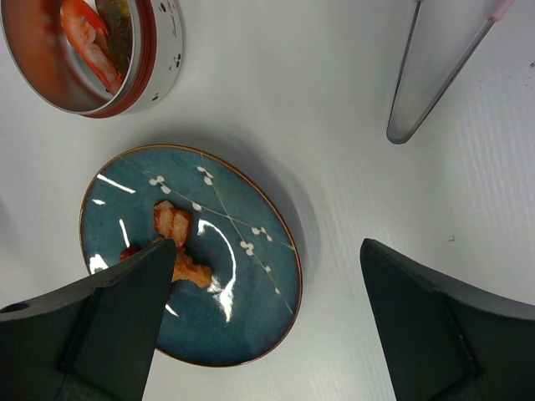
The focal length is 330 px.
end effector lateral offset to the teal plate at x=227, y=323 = Left by 3.9 cm
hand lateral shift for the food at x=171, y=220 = Left by 8.4 cm
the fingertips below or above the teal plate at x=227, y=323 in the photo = Above
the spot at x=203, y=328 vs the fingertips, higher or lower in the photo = Lower
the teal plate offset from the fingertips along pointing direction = 3.1 cm
